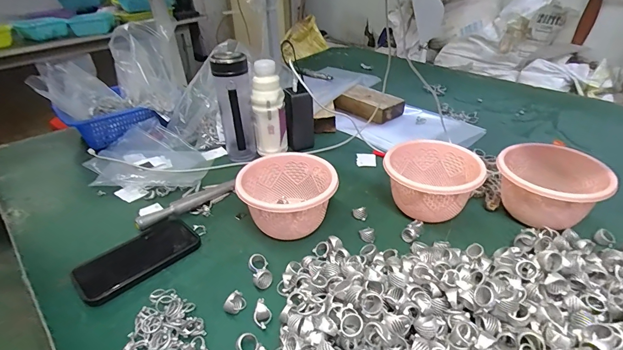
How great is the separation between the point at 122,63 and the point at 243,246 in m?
0.65

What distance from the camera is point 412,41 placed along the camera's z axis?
6.846ft

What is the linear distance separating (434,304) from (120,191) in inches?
22.55

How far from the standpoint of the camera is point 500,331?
0.37 meters

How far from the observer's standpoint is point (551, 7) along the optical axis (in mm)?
1605

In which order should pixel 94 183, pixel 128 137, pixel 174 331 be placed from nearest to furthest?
1. pixel 174 331
2. pixel 94 183
3. pixel 128 137

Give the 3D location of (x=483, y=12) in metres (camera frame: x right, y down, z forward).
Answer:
(0.924, -0.873, 1.908)

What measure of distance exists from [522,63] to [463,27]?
13.97 inches

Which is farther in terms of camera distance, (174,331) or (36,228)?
(36,228)

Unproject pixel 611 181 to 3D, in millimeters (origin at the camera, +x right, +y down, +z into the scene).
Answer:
(423, 9, 500)

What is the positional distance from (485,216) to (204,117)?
0.62 m

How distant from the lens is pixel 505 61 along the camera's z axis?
1746 mm

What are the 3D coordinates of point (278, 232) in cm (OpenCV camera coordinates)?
(-5.0, 8.6, 53.0)

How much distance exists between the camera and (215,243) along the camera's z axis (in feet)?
1.76

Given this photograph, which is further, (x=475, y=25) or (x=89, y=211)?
(x=475, y=25)

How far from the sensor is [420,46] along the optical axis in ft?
6.87

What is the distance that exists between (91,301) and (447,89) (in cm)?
100.8

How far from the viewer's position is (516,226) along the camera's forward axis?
0.56 meters

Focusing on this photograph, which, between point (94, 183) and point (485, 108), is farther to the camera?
point (485, 108)

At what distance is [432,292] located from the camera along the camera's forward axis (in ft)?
1.35

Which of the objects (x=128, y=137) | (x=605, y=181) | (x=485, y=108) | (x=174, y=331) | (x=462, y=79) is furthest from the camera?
(x=462, y=79)

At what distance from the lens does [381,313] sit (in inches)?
14.88

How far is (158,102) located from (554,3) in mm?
1756
